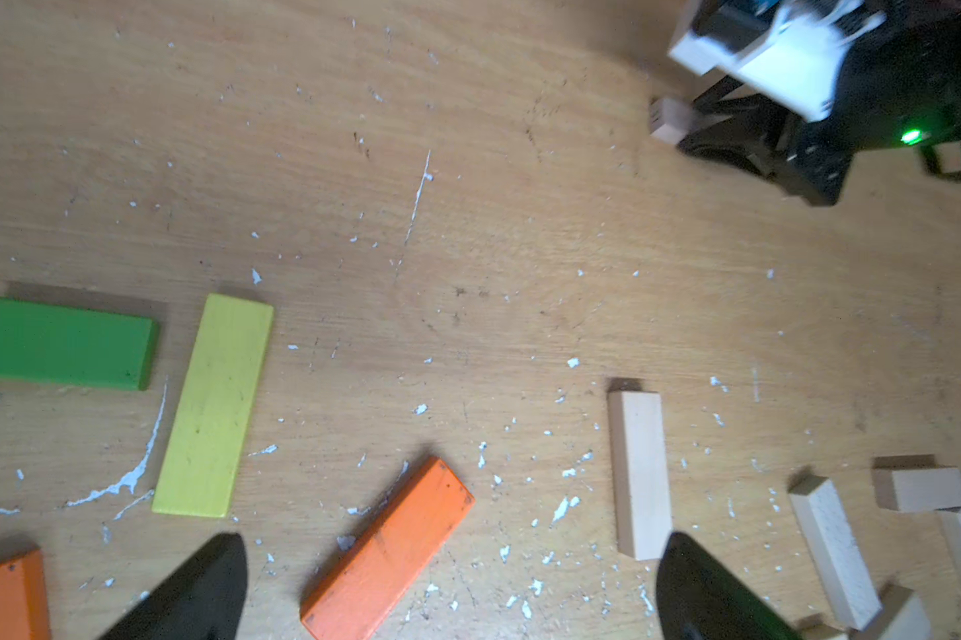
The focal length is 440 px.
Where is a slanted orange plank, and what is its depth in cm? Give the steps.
Location: (385, 561)
Edges: (357, 536), (414, 581)
Apparent span = √((414 - 357)² + (581 - 536)²) = 73 px
Real span ≈ 3.4 cm
Depth = focal length × real span / apparent span = 440 × 3.4 / 73 = 20.5 cm
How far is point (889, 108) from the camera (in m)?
0.227
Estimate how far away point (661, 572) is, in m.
0.093
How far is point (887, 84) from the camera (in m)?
0.226
